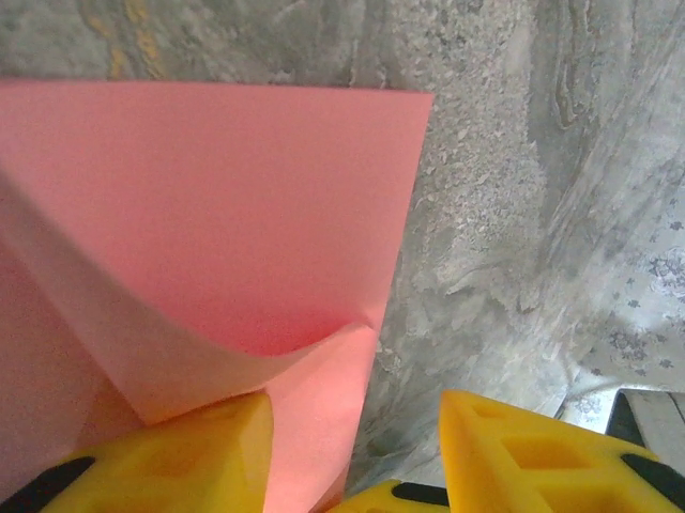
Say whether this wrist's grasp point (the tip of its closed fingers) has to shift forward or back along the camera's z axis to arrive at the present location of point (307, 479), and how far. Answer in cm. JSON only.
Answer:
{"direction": "forward", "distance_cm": 2.8}

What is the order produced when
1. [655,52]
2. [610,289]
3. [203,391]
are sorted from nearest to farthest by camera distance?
1. [203,391]
2. [655,52]
3. [610,289]

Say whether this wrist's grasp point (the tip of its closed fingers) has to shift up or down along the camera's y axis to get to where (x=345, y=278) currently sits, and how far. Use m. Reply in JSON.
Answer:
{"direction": "up", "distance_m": 0.030}

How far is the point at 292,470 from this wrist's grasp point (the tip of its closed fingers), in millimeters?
34

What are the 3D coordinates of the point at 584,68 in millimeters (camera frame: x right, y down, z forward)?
(82, -65, 144)

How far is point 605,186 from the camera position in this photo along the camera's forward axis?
0.23m

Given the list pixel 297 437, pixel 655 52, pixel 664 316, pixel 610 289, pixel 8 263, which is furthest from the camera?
pixel 664 316

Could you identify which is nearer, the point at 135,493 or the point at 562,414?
the point at 135,493

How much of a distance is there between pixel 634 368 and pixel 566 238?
47.3 centimetres

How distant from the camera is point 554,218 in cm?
19.1

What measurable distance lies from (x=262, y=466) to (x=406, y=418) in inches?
3.66

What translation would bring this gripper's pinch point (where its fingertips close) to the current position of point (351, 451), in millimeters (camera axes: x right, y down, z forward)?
(0, 29, 45)

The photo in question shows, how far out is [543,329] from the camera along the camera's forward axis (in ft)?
0.91

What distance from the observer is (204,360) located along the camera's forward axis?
7.5cm

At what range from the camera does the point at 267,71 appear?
6.1 centimetres

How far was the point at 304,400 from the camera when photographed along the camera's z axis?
4.02 inches

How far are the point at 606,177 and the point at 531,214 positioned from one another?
0.09 m

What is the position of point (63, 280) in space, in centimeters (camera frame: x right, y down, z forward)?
(-3.6, 0.3, 5.3)

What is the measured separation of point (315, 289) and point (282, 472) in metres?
0.06

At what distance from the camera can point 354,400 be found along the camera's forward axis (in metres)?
0.12

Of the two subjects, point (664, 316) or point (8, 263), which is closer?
point (8, 263)

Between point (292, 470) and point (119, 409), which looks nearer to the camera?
point (119, 409)

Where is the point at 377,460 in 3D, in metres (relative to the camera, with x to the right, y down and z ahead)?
(0.011, 0.079, 0.162)

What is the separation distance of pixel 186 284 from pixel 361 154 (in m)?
0.04

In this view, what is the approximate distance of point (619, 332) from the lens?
58.7 centimetres

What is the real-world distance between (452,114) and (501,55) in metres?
0.02

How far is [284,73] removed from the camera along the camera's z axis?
0.06 meters
